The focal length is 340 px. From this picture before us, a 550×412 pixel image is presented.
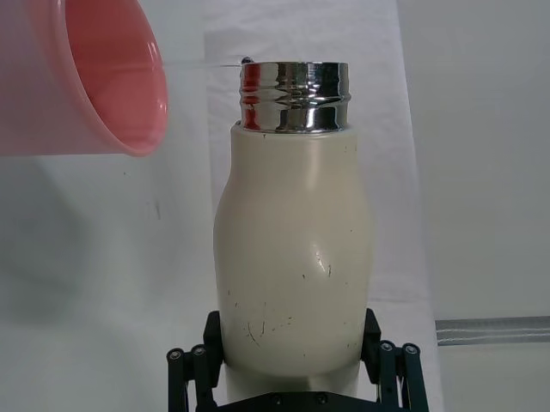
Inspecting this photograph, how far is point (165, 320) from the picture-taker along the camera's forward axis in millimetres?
306

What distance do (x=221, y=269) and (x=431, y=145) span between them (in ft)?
2.274

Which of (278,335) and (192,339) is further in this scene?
(192,339)

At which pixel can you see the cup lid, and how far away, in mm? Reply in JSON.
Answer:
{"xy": [94, 78], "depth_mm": 156}

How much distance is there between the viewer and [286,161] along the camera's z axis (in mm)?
112

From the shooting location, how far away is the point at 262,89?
0.112m

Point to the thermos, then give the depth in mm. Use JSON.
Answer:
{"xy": [295, 258], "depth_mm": 117}

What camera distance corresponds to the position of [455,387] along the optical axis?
0.665m

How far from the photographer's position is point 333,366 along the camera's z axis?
0.453ft

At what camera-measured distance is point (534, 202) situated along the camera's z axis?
0.684 m

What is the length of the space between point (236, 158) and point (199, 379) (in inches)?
3.62

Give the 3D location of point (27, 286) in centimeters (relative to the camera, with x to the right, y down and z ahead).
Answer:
(-12.5, 3.8, 16.8)

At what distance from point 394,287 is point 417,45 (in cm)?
53.9

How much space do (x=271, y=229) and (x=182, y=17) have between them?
16.21 inches

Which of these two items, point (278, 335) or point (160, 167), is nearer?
point (278, 335)

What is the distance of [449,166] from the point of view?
27.77 inches

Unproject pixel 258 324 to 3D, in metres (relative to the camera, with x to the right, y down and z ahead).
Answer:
(-0.008, 0.043, 0.129)

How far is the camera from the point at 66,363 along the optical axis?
0.615 ft

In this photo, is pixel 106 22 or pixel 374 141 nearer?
pixel 106 22
